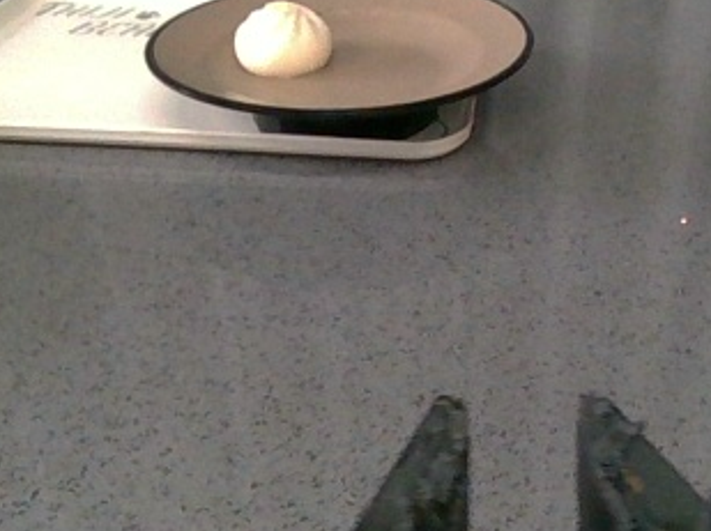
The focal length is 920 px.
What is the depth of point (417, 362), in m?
0.364
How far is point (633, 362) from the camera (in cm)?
36.2
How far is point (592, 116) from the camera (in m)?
0.561
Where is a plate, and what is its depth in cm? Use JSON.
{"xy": [417, 44], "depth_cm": 58.3}
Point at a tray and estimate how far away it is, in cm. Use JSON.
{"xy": [44, 67], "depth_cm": 62.3}
